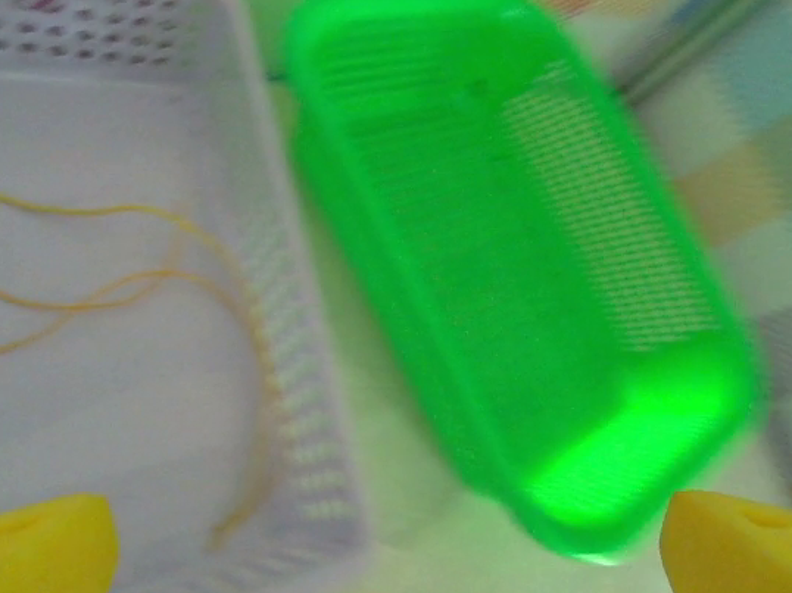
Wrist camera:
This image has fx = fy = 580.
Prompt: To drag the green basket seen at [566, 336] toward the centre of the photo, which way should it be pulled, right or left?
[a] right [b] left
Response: [b] left

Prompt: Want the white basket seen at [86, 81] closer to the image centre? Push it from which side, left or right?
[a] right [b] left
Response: [b] left

